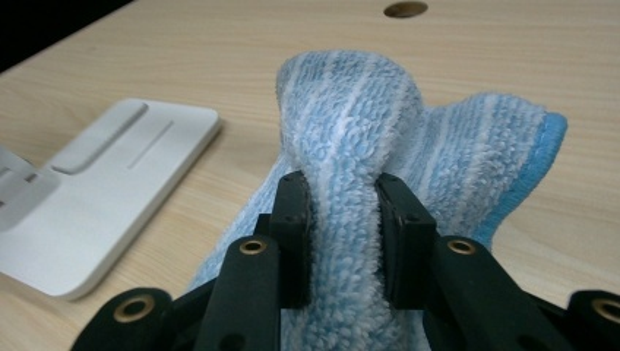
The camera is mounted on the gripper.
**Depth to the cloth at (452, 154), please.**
10.4 centimetres

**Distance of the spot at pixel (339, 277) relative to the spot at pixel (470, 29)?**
31.5 centimetres

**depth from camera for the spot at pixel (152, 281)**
18.5 centimetres

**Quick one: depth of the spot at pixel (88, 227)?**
21.0 centimetres

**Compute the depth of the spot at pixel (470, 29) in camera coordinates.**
30.4 centimetres

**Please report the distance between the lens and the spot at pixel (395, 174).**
10.6 centimetres

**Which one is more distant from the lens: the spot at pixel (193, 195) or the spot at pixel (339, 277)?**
the spot at pixel (193, 195)

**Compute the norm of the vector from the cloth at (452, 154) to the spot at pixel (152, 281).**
17.5 centimetres

